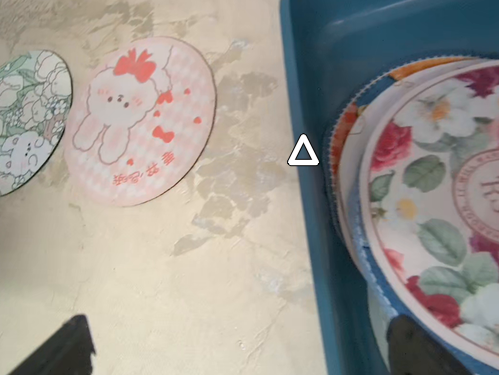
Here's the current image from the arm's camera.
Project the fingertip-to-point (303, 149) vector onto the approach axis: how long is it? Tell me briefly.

The gripper's remaining advance to be level with point (303, 149) is 5 in.

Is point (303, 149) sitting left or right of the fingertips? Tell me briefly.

Point (303, 149) lies to the gripper's right.

